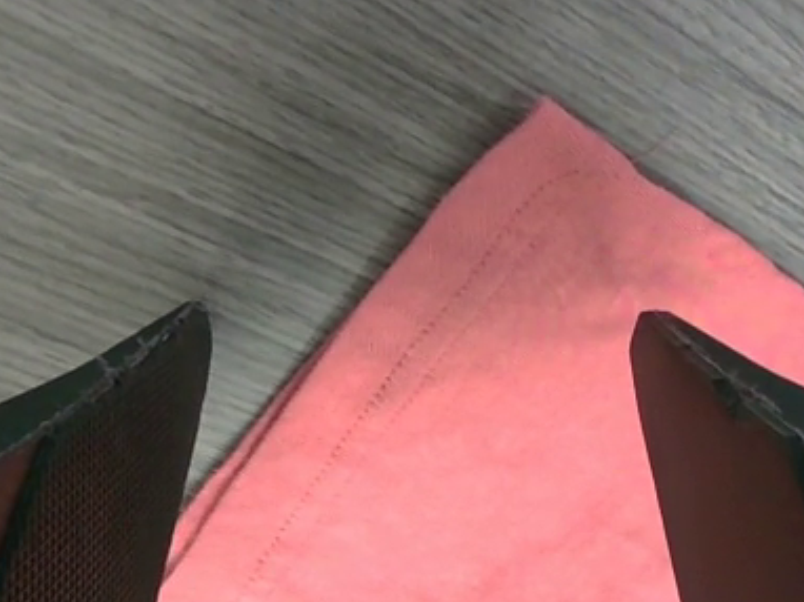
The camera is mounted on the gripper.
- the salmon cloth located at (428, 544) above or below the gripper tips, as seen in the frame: below
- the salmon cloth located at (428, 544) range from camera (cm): 18.4
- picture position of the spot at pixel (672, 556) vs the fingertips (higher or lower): lower
